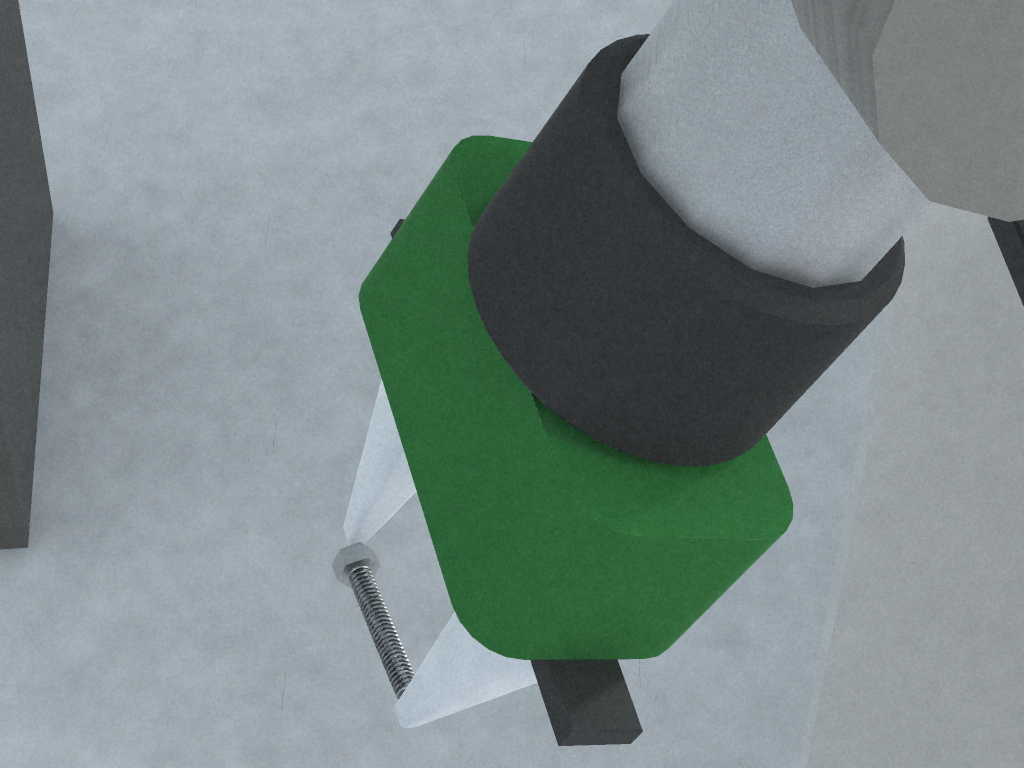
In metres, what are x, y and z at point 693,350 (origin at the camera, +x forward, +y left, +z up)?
(0.383, -0.032, 0.006)

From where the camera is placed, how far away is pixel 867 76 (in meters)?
0.321

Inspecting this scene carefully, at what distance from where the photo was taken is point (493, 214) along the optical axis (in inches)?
16.17

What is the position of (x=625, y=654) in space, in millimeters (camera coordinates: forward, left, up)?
(436, -23, -55)

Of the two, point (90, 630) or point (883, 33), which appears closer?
point (883, 33)

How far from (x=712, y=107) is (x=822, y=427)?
1964 mm

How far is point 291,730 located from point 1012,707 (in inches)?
26.65

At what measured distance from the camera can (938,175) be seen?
335 mm

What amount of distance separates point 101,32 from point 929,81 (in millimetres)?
2585

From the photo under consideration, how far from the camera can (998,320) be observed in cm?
139.5

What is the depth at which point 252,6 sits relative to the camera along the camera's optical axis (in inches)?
112.27

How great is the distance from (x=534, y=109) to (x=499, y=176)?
2279 mm

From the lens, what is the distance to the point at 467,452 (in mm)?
423

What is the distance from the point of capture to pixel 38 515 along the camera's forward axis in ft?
7.182

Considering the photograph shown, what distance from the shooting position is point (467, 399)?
42.5 centimetres

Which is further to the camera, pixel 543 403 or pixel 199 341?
pixel 199 341

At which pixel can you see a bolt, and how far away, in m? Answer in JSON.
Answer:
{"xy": [360, 577], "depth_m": 0.509}
